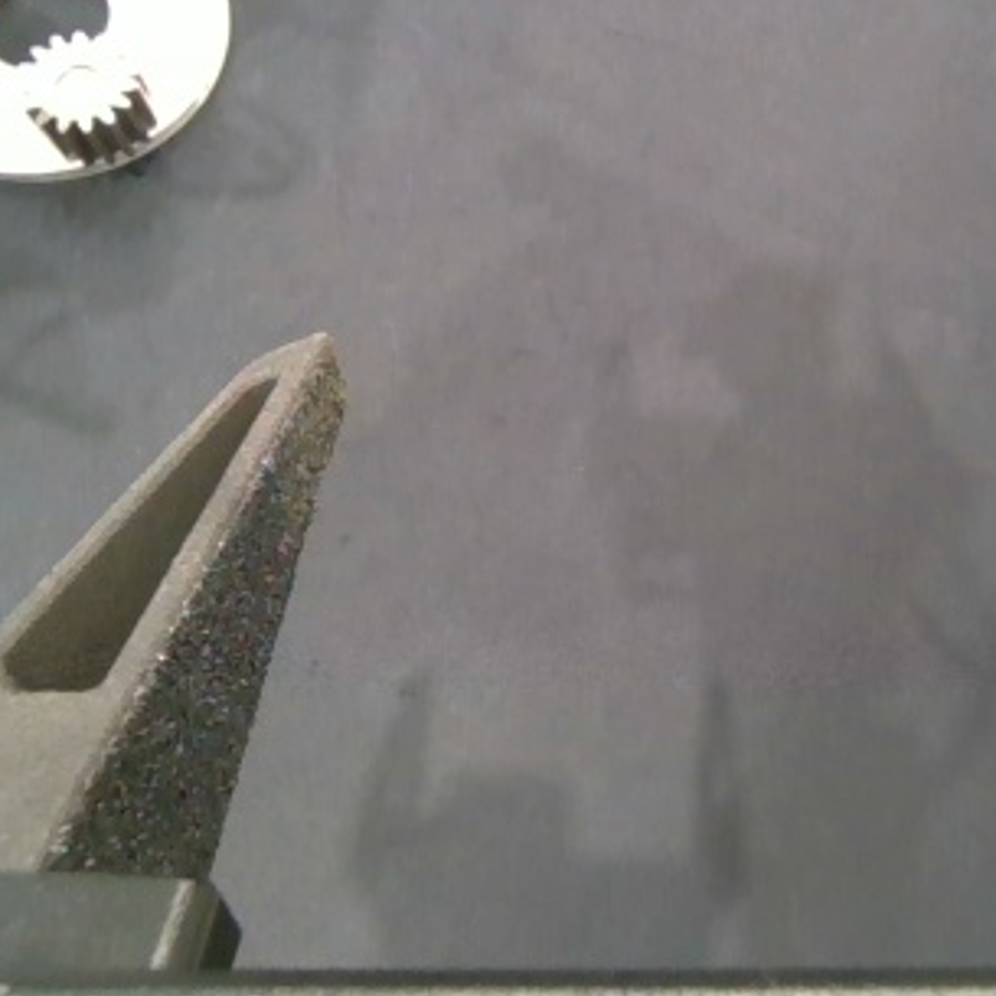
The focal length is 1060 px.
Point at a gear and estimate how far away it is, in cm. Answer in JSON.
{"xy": [89, 99], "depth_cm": 38.5}
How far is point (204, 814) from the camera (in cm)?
8.6
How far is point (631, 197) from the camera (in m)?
0.438
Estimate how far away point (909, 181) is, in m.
0.458
